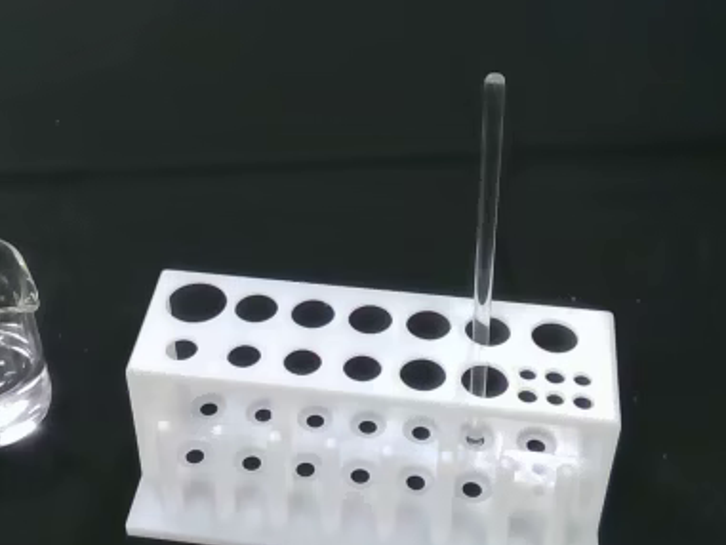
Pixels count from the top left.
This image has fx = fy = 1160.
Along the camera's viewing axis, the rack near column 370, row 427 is 22 inches out.
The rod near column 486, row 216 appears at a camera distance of 20 inches.
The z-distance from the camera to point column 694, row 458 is 25 inches.
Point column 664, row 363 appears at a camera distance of 27 inches.
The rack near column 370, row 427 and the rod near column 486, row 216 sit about 5 inches from each other.
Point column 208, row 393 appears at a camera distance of 22 inches.
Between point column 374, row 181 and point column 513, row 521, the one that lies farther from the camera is point column 374, row 181.
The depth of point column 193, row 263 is 29 inches.
